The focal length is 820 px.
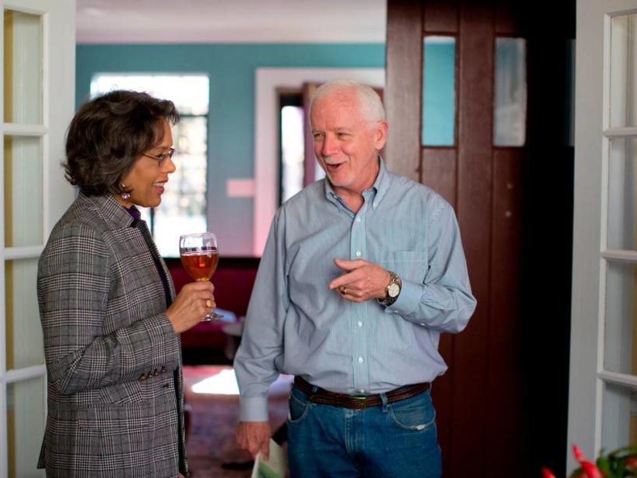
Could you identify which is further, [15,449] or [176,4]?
[176,4]

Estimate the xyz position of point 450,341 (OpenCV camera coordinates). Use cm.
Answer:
(57, 44, 350)

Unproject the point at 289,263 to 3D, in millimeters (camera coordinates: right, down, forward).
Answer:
(-78, 63, 2156)

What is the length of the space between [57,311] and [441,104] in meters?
2.24

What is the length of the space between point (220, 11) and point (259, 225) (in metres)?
2.21

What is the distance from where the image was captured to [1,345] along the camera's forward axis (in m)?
2.38

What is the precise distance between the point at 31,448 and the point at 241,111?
6.26 metres

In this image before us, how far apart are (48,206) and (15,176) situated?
5.2 inches

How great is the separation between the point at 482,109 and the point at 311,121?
1.58m

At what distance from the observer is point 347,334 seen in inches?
80.1

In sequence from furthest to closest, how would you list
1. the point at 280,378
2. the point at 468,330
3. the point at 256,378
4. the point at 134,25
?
the point at 134,25, the point at 280,378, the point at 468,330, the point at 256,378

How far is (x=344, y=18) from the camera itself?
7.64 meters

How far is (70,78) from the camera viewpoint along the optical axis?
2.50 meters

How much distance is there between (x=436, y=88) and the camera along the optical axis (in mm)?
3471

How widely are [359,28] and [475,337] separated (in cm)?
521

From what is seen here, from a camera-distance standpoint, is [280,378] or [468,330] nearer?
[468,330]

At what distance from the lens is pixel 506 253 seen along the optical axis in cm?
349

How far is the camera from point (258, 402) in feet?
7.03

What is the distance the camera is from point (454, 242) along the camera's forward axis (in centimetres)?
210

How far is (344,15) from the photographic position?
752 cm

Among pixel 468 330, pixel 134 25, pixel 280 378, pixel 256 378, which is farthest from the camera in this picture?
pixel 134 25

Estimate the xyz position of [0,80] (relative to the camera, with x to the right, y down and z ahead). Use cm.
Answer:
(-92, -46, 236)

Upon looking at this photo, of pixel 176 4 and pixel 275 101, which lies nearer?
pixel 176 4
